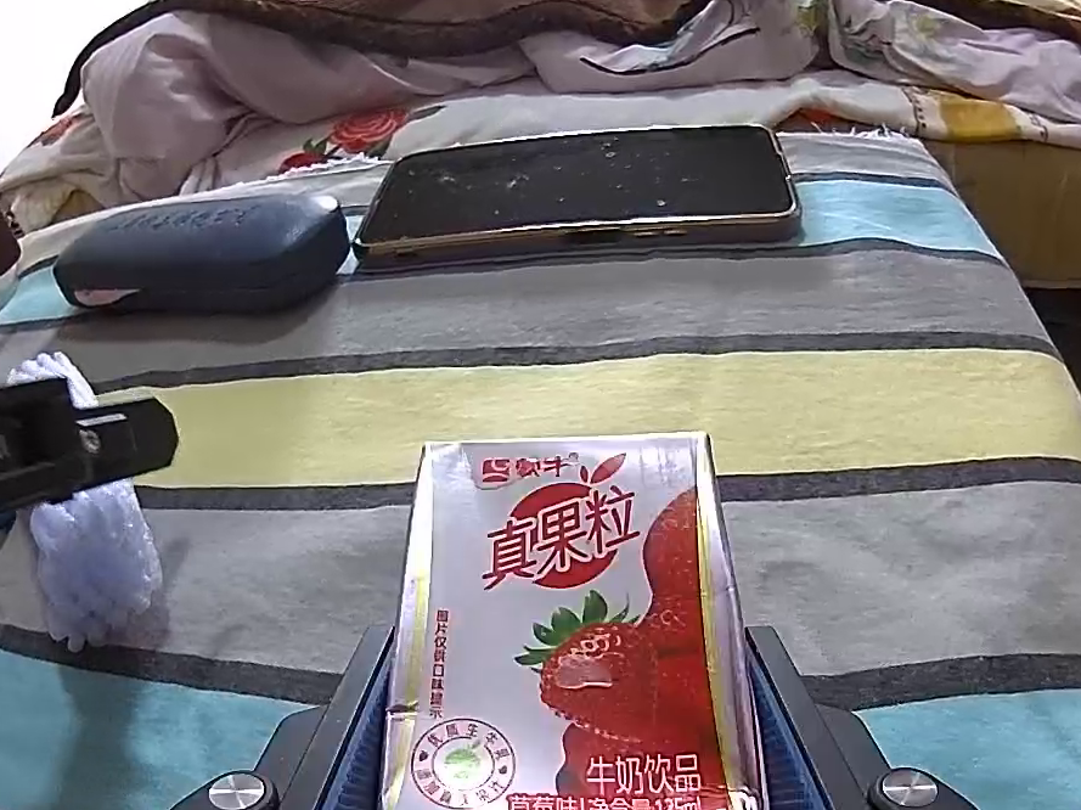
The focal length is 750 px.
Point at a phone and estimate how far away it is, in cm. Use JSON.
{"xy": [657, 184], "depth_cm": 25.3}
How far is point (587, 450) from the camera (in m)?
0.120
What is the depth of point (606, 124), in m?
0.603
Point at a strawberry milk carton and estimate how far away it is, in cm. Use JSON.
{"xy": [569, 732], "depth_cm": 9.4}
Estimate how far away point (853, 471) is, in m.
0.162
